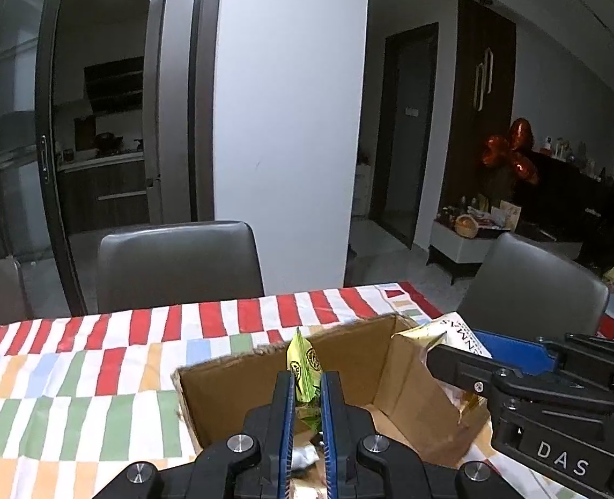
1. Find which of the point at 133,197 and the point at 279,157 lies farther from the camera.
Given the point at 133,197 and the point at 279,157, the farther one from the lens is the point at 133,197.
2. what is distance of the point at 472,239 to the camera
The distance from the camera to the point at 472,239 is 2.18 m.
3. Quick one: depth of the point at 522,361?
The estimated depth of the point at 522,361 from the camera is 0.15 m.
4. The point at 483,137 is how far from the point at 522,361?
As the crow flies, the point at 522,361 to the point at 483,137 is 2.67 m.
